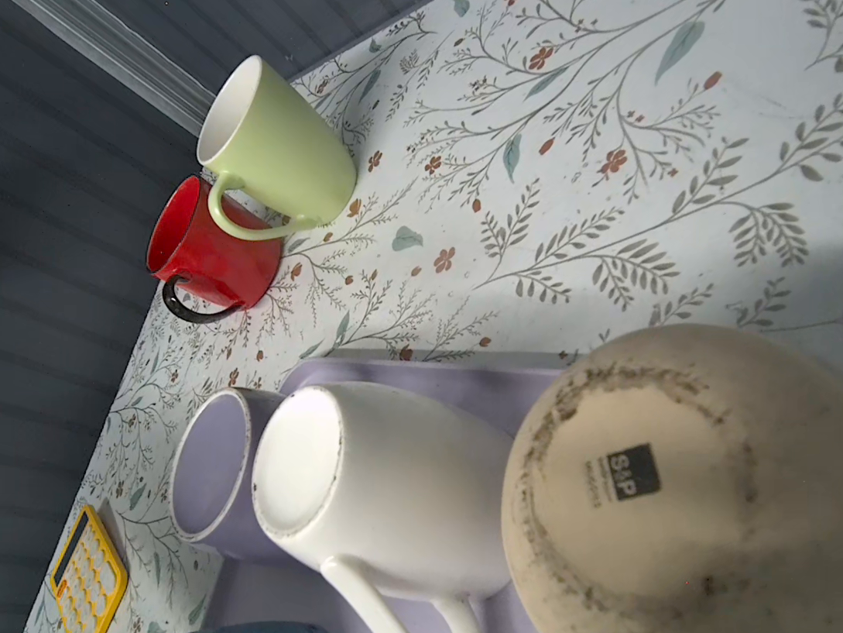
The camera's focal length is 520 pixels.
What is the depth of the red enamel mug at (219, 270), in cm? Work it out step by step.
Real size ≈ 11.4 cm
Edges: (156, 223), (258, 300)
Apparent size = √((258 − 156)² + (300 − 223)²) = 128 px
Distance = focal length × real size ÷ apparent size = 520 × 11.4 ÷ 128 = 46.3 cm
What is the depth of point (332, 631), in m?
0.29
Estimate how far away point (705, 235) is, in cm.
22.1
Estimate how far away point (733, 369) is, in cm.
11.6
